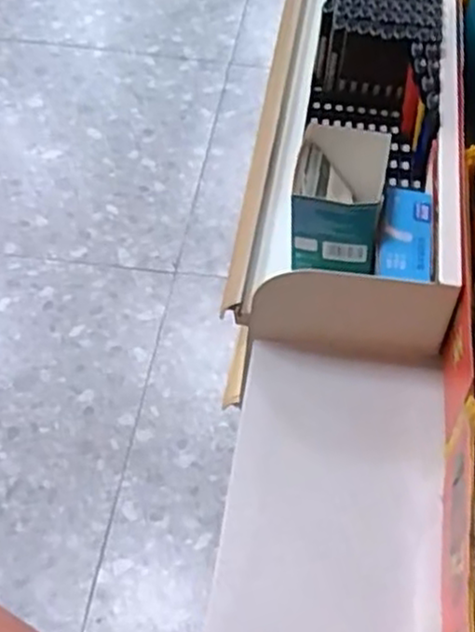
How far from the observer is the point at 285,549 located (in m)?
0.509

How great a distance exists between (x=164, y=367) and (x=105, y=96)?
948mm

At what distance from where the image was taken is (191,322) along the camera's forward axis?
1.612m

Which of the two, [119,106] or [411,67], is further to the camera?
[119,106]

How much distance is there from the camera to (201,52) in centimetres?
219.1

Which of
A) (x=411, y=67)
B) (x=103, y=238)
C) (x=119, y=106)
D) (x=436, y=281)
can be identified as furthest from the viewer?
(x=119, y=106)

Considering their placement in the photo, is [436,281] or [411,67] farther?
[411,67]

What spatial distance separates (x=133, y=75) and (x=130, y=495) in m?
1.282

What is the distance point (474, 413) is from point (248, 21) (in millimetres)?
2135

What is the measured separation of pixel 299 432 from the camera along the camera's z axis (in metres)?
0.551

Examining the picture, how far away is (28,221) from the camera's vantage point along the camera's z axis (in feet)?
5.881

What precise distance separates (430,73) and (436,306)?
24.2 centimetres

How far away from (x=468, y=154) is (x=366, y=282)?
0.167m

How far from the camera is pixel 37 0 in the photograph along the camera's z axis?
94.28 inches

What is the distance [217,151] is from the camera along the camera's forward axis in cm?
195.8

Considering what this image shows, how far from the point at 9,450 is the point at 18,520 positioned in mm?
143

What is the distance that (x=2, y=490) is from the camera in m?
1.402

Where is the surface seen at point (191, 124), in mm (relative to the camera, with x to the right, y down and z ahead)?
(-117, -518, 2024)

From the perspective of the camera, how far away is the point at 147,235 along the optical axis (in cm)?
177.8

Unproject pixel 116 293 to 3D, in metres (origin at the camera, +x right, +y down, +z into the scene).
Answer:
(-0.259, -0.048, 1.660)

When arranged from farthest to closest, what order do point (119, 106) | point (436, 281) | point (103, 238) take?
point (119, 106)
point (103, 238)
point (436, 281)

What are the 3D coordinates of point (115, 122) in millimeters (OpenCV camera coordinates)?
(-316, -517, 2027)

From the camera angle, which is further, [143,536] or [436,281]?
[143,536]
